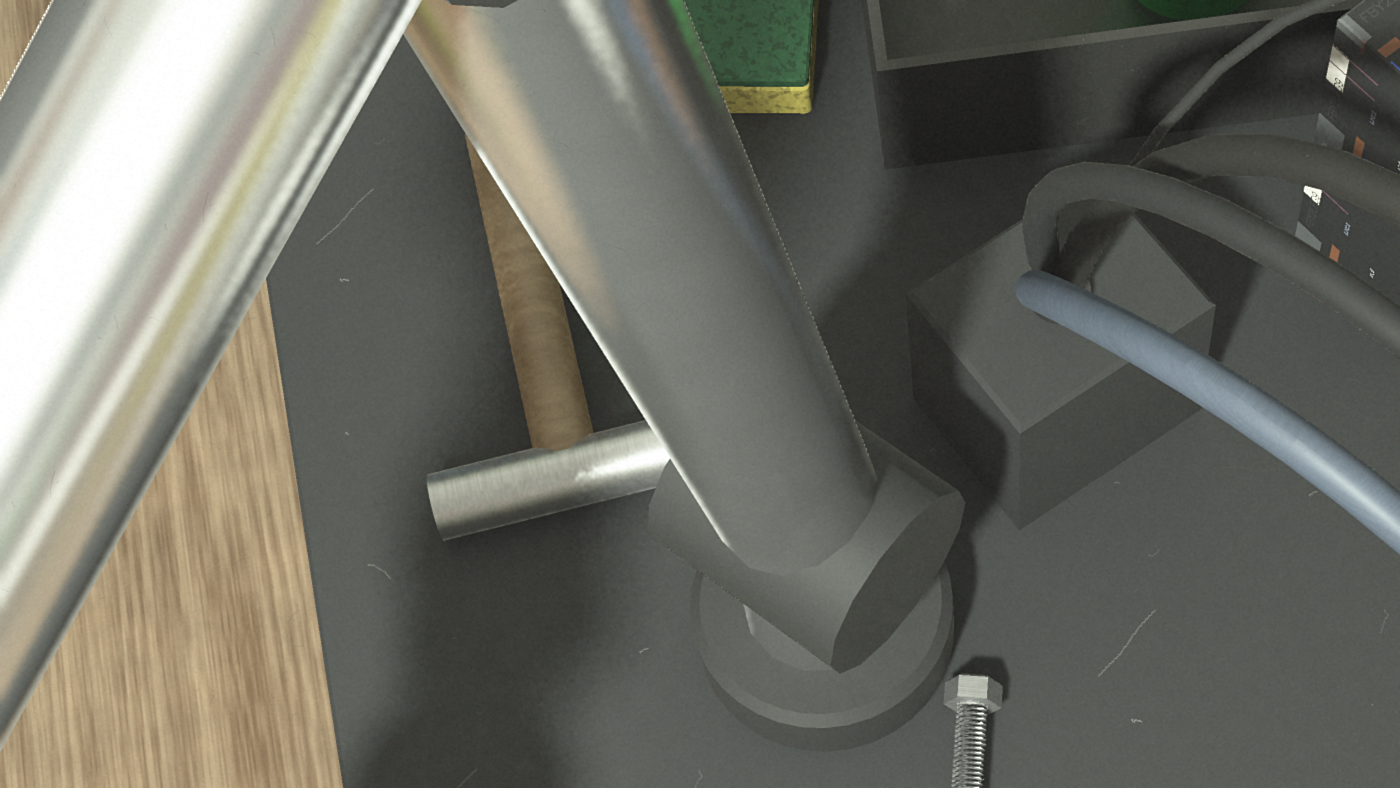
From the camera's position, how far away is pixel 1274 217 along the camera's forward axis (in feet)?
3.511

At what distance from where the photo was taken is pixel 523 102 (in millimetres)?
547

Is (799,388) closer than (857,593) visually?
Yes

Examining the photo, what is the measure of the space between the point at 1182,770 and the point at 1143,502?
0.357 feet

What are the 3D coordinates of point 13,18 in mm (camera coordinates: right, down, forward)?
(-593, -324, 2267)

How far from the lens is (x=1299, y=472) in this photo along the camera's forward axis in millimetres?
705

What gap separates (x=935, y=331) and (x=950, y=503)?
0.092m

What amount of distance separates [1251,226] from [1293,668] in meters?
0.265

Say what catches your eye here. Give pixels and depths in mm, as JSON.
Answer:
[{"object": "hammer", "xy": [548, 401], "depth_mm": 1039}]

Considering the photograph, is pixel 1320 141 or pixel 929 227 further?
pixel 929 227

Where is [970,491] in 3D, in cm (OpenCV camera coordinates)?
(10.6, 3.8, 103.1)

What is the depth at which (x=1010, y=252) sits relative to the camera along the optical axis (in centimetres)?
97.1

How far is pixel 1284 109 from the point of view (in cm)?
108.4

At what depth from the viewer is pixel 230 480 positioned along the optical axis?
80.61 inches

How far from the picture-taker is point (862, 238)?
42.76 inches

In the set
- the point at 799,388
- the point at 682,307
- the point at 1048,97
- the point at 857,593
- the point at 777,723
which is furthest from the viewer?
the point at 1048,97

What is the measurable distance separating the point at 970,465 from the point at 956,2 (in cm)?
22.0

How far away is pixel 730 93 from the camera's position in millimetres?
1104
